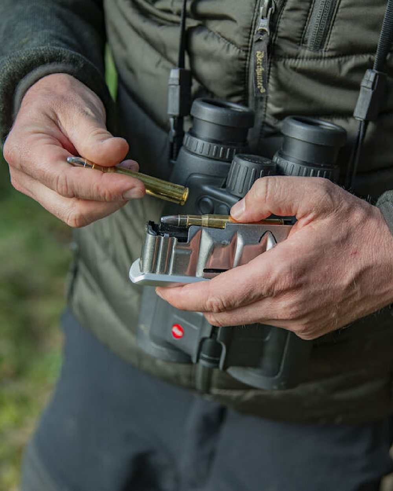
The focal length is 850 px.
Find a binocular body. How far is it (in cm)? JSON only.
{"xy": [228, 244], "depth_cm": 54.9}
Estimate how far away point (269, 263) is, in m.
0.540
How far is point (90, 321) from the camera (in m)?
0.762
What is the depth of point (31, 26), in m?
0.652
